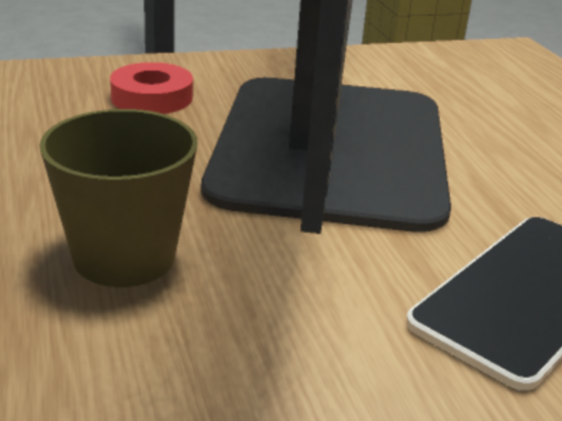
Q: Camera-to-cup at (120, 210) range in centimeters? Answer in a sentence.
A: It's 41.7 cm away.
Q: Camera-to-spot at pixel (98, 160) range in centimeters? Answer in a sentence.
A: It's 47.9 cm away.
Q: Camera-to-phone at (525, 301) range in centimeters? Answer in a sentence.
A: It's 45.6 cm away.
